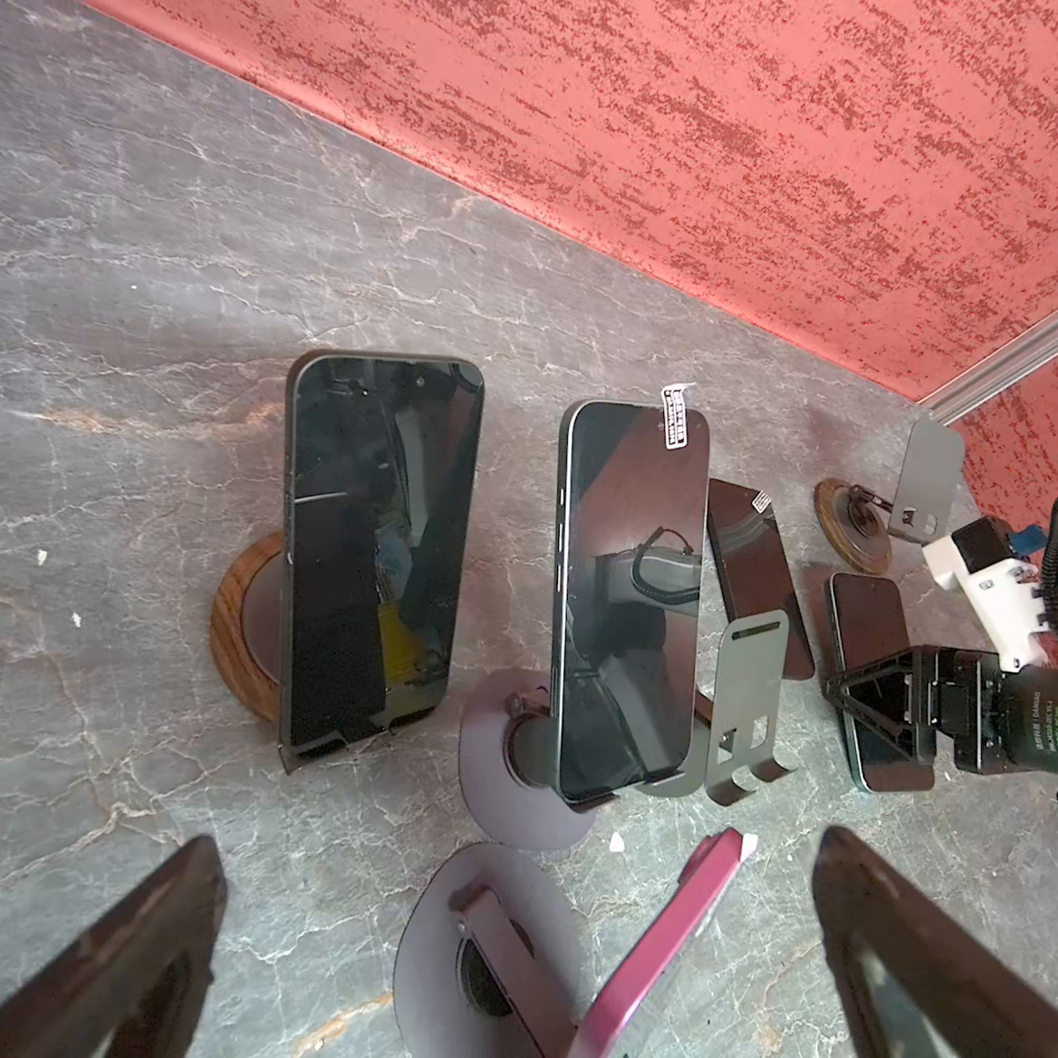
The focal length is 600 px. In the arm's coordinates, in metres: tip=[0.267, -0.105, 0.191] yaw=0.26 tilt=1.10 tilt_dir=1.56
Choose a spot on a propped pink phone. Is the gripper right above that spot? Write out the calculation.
Propped pink phone: pixel (659, 944)
Where the gripper would land: (293, 912)
Error right in the picture: about 0.061 m
Error up in the picture: about -0.011 m
Picture right, in the arm's axes = (cos(yaw), sin(yaw)) = (cos(0.26), sin(0.26)) = (0.966, 0.257)
Picture up, in the arm's axes = (-sin(yaw), cos(yaw)) = (-0.257, 0.966)
Move = error right * picture right + error up * picture up = 0.061 * (0.966, 0.257) + (-0.011) * (-0.257, 0.966) = (0.062, 0.005) m
Goal = tip + move = (0.267, -0.105) + (0.062, 0.005) = (0.329, -0.100) m
Distance to move = sqrt(0.062^2 + 0.005^2) = 0.062 m
Lined up (within 0.02 m)? 0.062 >= 0.02, so no
